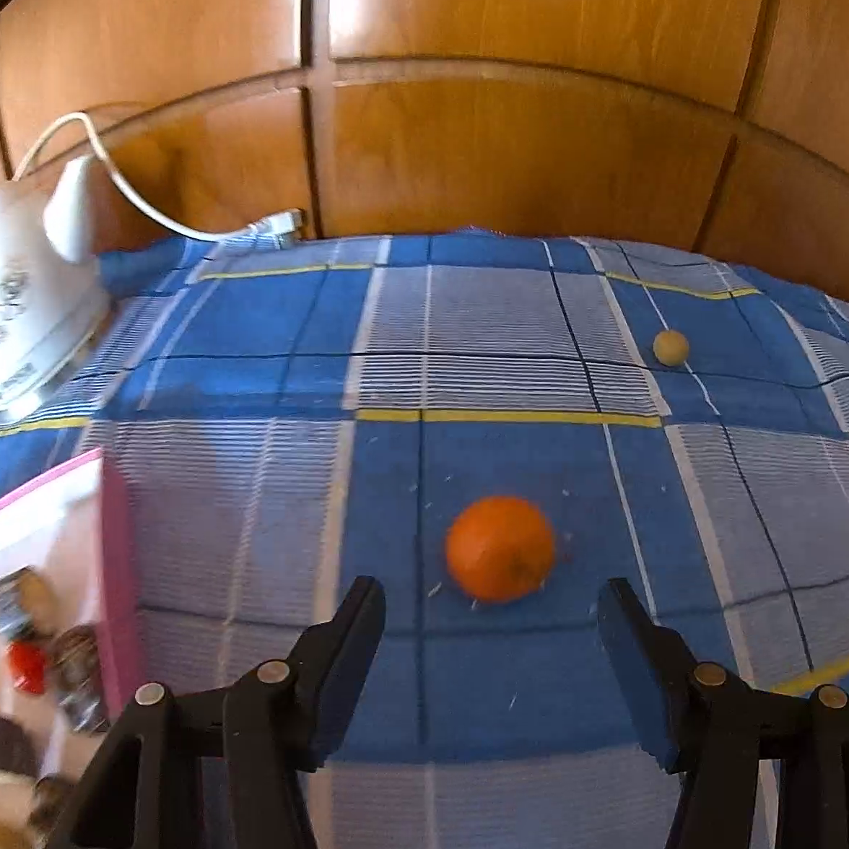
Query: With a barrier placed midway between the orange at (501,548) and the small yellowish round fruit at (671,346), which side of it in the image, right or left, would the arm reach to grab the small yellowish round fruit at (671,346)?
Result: right
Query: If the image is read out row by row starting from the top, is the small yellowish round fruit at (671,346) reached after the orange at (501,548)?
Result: no
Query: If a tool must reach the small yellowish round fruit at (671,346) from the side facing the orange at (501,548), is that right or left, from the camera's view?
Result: left
